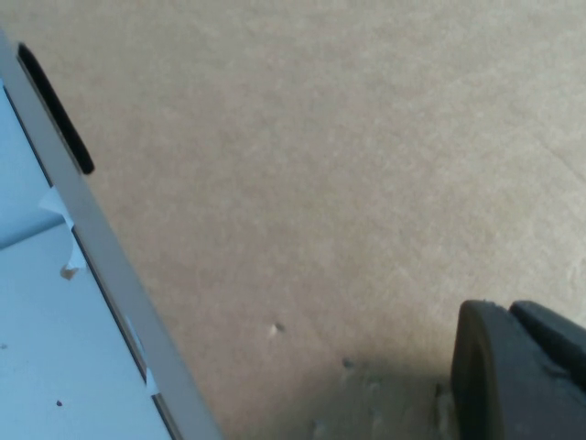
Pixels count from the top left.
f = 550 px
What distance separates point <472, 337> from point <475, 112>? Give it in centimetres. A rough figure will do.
8

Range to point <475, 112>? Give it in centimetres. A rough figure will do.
16

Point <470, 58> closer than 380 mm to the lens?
Yes

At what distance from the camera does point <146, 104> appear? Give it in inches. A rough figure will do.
6

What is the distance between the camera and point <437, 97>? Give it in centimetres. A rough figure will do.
16

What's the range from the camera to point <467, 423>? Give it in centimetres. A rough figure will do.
11

